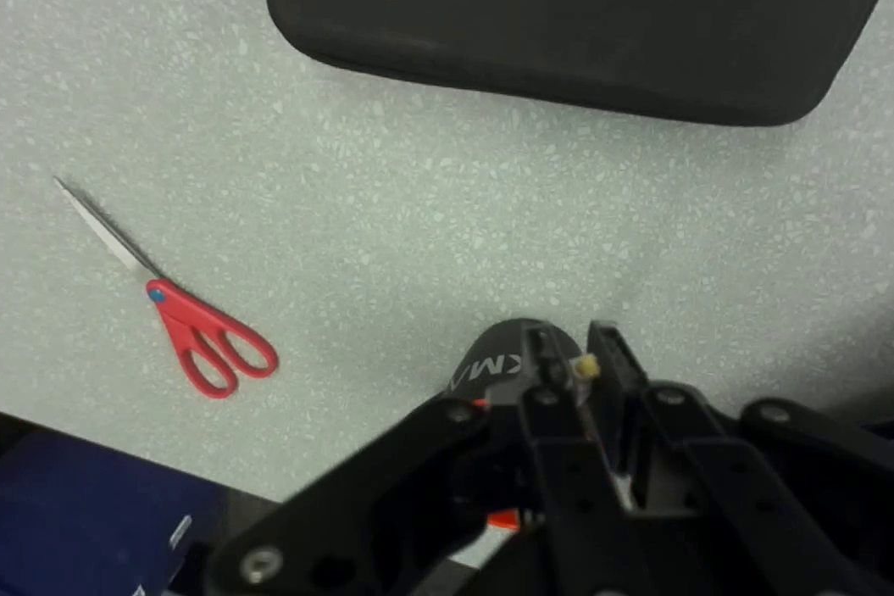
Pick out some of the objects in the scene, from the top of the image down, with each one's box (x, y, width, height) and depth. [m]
red scissors: [54, 177, 224, 221]; 0.411 m
black case: [441, 318, 140, 84]; 0.319 m

